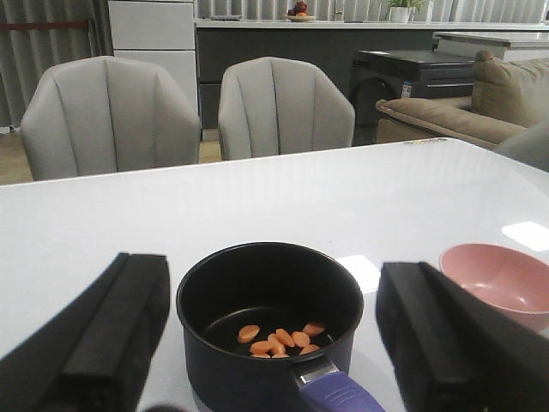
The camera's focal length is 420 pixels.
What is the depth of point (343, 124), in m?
1.351
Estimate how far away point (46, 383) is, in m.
0.066
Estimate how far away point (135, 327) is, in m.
0.083
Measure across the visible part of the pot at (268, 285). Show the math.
Actual size ≈ 14.9 cm
Opposite edges: (185, 348), (359, 319)
Apparent size = sqrt((359 - 185)^2 + (348 - 319)^2) = 176 px
